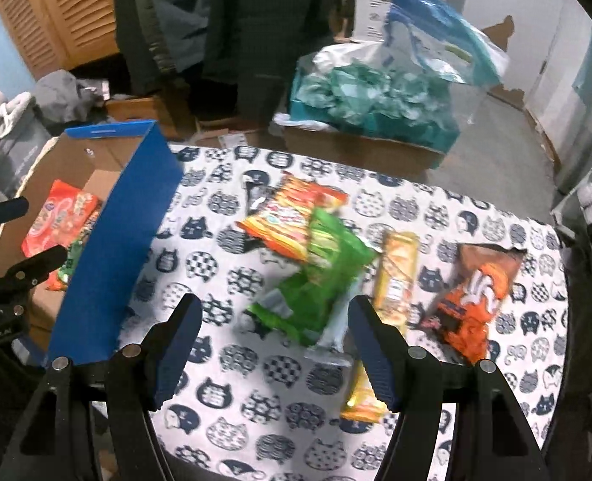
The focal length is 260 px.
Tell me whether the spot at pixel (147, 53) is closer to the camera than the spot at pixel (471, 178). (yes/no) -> Yes.
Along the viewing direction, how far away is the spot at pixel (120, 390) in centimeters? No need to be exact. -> 5 centimeters.
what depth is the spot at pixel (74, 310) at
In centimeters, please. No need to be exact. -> 18 centimeters.
